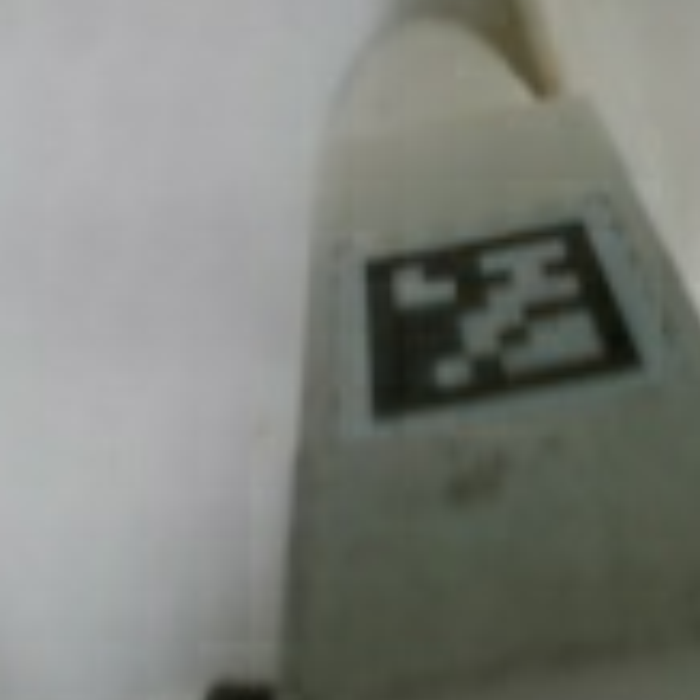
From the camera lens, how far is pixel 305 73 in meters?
0.144

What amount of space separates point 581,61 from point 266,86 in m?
0.048

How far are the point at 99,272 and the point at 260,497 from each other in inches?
1.16

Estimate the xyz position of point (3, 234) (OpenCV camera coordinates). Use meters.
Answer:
(-0.047, -0.009, 0.146)

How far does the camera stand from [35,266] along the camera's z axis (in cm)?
14.7

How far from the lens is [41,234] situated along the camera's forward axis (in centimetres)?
14.7

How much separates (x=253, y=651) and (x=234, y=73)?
0.164ft

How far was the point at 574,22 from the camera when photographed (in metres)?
0.116

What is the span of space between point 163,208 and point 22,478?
0.099ft

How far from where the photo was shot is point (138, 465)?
0.503 feet

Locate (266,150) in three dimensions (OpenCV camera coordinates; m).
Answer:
(-0.012, -0.016, 0.146)

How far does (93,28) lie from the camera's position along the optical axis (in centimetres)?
14.2

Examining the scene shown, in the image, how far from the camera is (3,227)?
0.480ft

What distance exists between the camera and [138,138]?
145 millimetres

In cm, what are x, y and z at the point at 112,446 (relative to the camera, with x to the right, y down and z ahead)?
(-3.4, 0.8, 15.3)

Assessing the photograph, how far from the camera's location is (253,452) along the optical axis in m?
0.154

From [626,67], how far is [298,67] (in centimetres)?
4.8
